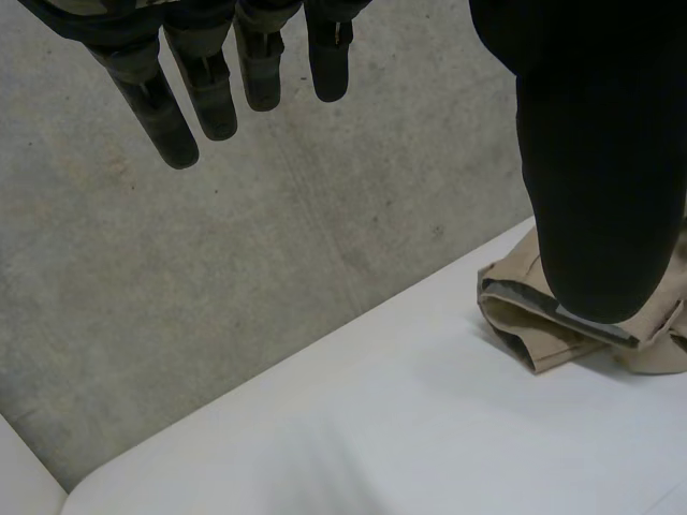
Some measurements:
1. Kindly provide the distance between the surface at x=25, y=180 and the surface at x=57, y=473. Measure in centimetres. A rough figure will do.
46 cm
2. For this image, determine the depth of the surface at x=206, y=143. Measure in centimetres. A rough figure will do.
66 cm
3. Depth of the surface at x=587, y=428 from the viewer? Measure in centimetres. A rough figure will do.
38 cm
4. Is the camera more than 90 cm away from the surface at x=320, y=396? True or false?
False
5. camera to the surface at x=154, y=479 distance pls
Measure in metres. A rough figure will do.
0.59 m
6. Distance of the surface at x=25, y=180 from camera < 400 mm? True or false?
False
